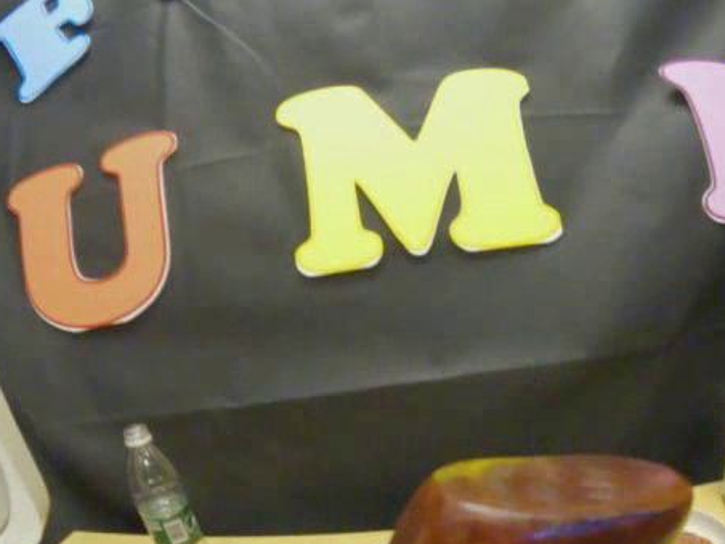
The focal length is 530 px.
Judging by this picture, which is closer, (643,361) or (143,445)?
(143,445)

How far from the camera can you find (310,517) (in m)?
0.64

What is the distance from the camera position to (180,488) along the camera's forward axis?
503mm

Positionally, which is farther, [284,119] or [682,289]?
[284,119]

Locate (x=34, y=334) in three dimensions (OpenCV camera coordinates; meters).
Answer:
(-0.505, 0.077, 0.675)

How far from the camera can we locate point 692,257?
0.61m

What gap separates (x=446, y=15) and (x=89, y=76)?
1.819ft

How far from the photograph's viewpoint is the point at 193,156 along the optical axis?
692 millimetres

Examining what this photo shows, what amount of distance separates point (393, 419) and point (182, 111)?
22.89 inches

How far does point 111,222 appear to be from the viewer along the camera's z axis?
0.68 metres

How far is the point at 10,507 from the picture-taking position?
291 mm

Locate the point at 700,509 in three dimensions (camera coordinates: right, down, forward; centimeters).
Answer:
(39.3, 29.3, 44.4)

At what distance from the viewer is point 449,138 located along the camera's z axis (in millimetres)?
679

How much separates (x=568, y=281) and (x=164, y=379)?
563mm

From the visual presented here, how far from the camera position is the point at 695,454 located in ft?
1.93

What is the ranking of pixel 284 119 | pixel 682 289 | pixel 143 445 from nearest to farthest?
pixel 143 445 → pixel 682 289 → pixel 284 119

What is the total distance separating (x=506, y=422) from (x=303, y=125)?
1.748ft

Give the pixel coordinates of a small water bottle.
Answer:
[161,501]
